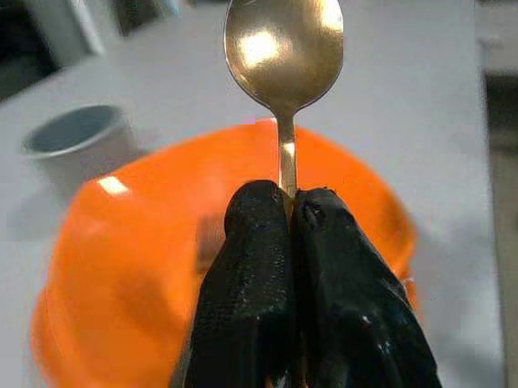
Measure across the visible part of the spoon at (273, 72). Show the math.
Actual size ~ 3.4 cm
Endpoints: (231, 72), (339, 72)
Apparent size = 339 - 231 = 108 px
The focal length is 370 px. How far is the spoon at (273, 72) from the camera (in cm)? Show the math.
Depth = focal length * actual size / apparent size = 370 * 3.4 / 108 = 11.6 cm
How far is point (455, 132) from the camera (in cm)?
33.3
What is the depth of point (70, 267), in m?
0.197
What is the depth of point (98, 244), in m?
0.218
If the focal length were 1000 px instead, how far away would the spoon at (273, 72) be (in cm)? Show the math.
Depth = focal length * actual size / apparent size = 1000 * 3.4 / 108 = 31.5 cm
